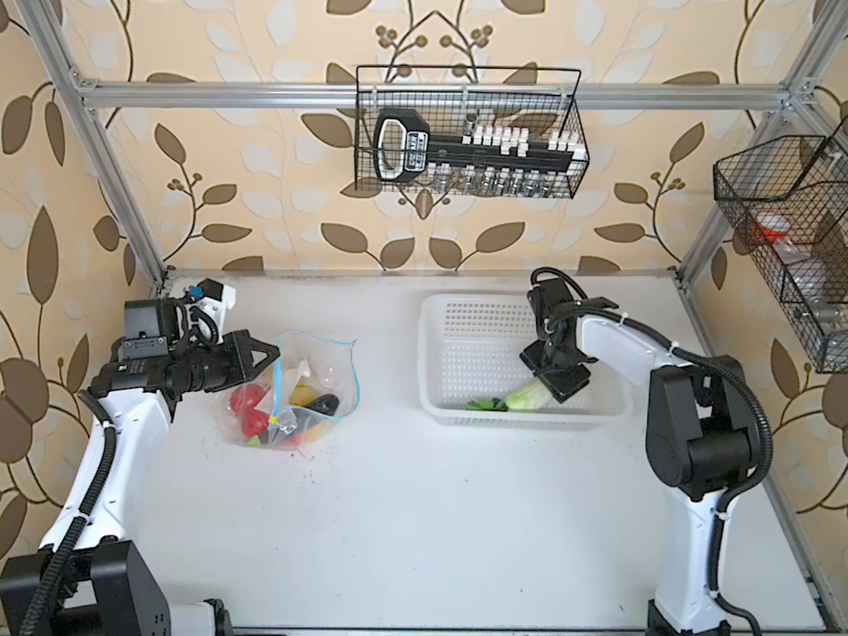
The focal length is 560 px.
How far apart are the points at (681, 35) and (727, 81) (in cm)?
12.5
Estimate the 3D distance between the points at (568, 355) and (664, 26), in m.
0.55
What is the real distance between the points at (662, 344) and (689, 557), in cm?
23.5
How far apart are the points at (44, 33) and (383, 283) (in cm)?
73.2
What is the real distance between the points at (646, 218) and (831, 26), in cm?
40.7
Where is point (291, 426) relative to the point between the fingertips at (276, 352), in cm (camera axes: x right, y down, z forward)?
1.8, 11.1, 1.9
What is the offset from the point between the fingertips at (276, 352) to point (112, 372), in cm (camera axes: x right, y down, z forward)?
-12.8, 1.2, -22.7
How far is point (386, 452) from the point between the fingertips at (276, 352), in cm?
28.2
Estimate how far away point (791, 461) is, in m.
0.95
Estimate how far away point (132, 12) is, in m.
0.85
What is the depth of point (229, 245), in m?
1.20
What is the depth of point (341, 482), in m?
0.93
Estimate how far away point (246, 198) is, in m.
1.11
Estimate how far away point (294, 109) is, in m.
0.97
